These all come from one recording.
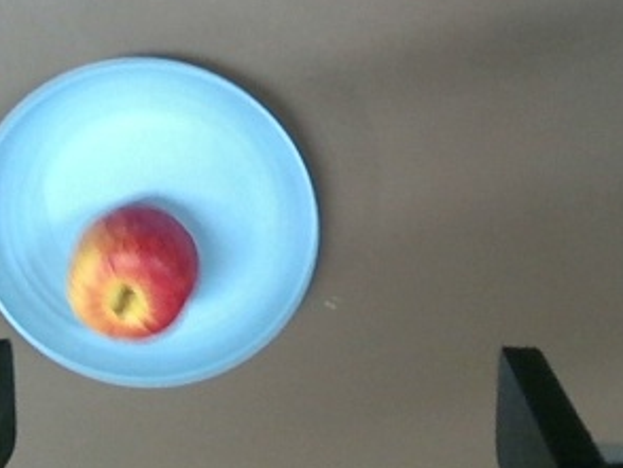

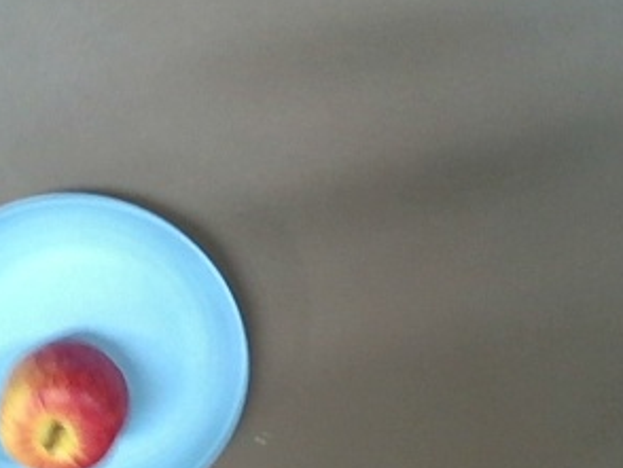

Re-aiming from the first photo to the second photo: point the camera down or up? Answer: up
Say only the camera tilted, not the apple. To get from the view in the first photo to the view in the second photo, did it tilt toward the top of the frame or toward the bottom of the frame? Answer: toward the top of the frame
